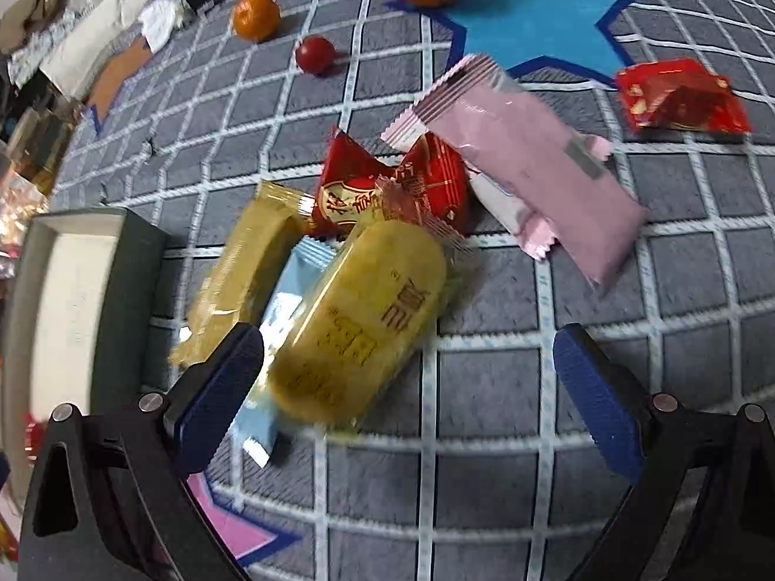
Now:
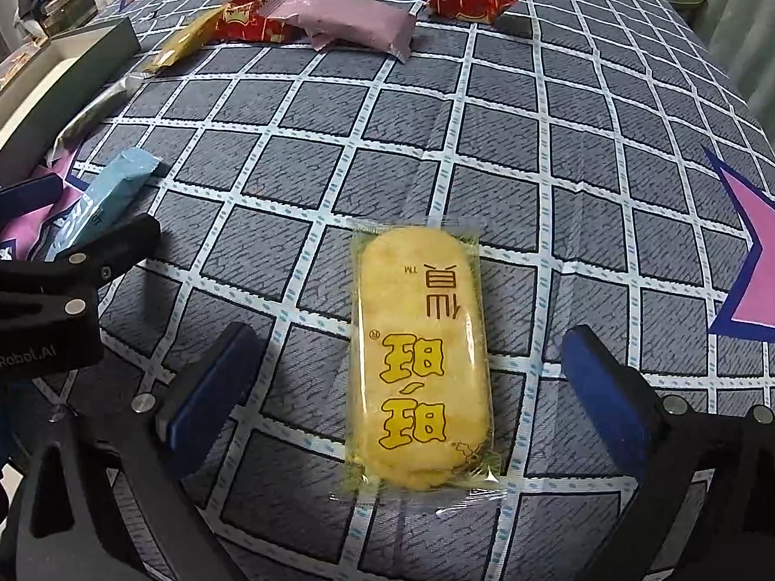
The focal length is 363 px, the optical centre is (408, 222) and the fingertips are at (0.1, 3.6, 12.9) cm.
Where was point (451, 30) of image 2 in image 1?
[669, 154]
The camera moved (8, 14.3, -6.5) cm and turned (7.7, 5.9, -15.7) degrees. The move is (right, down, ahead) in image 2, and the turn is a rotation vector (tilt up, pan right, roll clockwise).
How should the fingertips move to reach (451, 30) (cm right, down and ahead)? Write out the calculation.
Match in image 1: (669, 154)
Lens distortion: too large to triangulate
Depth ≈ 20.8 cm
Right of the camera ≈ 2.8 cm
Down from the camera ≈ -12.3 cm
Offset = (right, down, depth) − fingertips = (2.8, -12.3, 20.8) − (0.1, 3.6, 12.9) = (2.7, -15.9, 7.9) cm
Is that point where the fingertips would close? no
